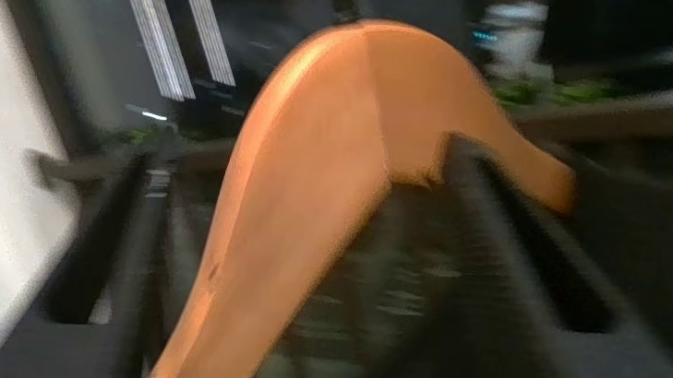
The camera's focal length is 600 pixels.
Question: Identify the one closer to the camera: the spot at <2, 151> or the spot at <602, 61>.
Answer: spot at <602, 61>

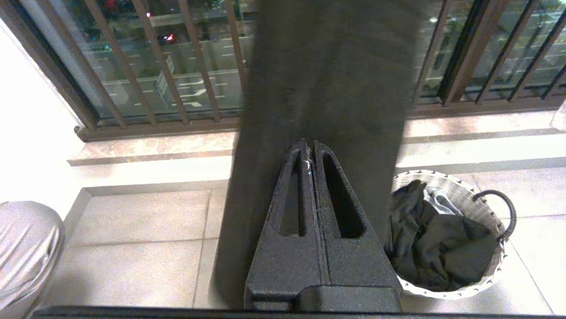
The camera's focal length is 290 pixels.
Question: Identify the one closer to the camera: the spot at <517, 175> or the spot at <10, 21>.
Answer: spot at <10, 21>

